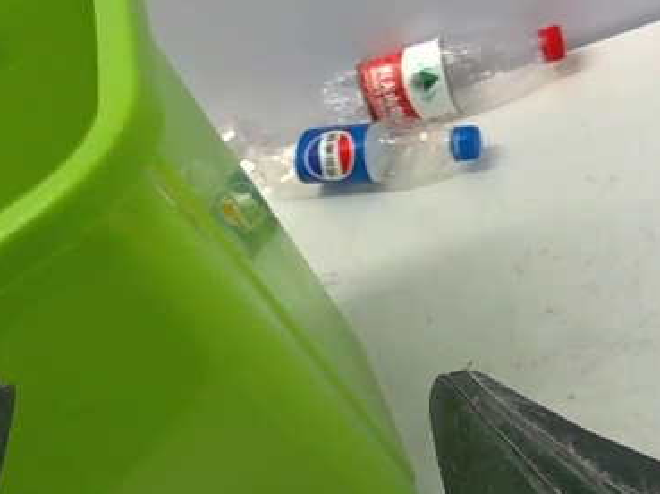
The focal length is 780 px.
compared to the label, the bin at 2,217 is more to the left in this shot.
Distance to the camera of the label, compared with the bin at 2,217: farther.
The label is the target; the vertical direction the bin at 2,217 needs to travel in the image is up.
